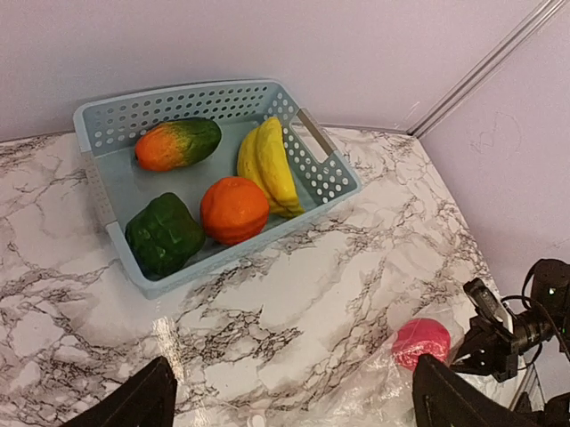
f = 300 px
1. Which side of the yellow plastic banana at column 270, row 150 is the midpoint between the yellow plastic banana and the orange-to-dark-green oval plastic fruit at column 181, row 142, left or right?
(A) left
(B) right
A
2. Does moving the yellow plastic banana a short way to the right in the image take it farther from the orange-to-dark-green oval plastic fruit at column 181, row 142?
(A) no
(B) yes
B
